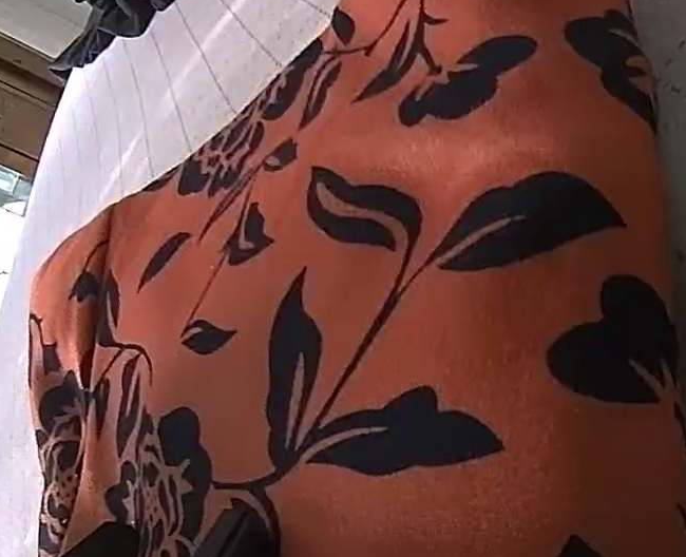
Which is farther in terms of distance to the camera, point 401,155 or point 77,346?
point 77,346

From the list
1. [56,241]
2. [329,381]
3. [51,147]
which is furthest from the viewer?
[51,147]

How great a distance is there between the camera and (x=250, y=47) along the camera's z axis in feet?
1.137

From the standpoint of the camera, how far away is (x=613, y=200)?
95 mm

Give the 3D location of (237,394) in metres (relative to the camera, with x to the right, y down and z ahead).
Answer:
(-0.022, 0.024, 0.133)

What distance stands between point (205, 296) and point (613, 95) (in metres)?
0.105

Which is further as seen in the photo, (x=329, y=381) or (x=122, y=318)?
(x=122, y=318)

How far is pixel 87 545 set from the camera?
167mm

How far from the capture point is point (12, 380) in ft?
1.700

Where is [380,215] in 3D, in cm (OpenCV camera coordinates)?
(0.7, -1.2, 12.0)

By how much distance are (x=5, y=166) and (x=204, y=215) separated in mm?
1022

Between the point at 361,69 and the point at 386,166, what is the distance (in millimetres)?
37

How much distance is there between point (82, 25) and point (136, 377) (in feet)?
3.847

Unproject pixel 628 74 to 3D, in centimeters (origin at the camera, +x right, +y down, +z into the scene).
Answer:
(5.3, -4.1, 11.2)

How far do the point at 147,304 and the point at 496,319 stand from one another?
125 mm

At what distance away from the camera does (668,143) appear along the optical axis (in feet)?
0.432

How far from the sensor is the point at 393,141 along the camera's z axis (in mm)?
126

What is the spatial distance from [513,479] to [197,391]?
0.087 metres

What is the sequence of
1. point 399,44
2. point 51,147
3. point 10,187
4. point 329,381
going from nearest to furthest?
1. point 329,381
2. point 399,44
3. point 51,147
4. point 10,187

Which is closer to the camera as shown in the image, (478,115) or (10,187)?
(478,115)

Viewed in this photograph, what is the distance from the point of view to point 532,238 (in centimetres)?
9.4

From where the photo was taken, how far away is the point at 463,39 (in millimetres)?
126

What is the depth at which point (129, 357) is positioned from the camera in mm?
185
